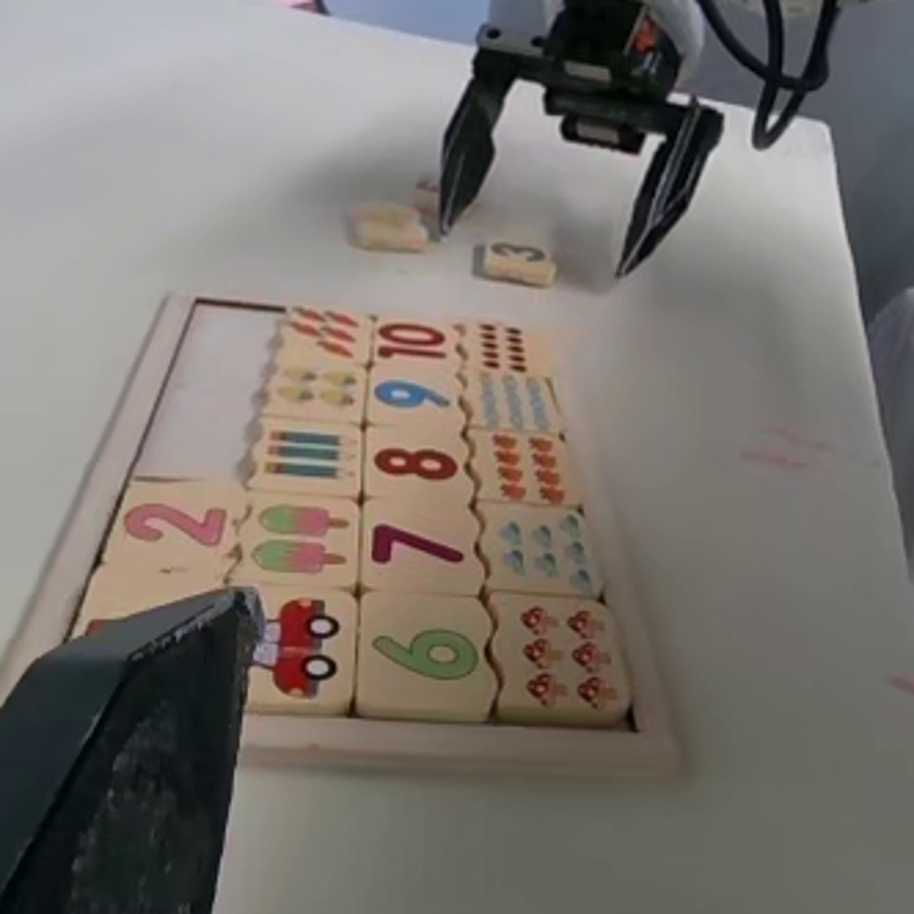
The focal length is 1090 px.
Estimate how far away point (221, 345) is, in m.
0.32
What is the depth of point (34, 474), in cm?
25.2
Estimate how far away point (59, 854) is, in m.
0.06
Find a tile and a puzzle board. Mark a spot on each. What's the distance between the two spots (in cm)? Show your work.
Tile: at (422, 642), depth: about 22.4 cm
Puzzle board: at (386, 472), depth: about 27.5 cm
Offset across the image: about 3.9 cm
Depth offset = 27.5 - 22.4 = 5.1 cm
Distance = sqrt(offset across the image^2 + depth offset^2) = sqrt(3.9^2 + 5.1^2) = 6.4 cm
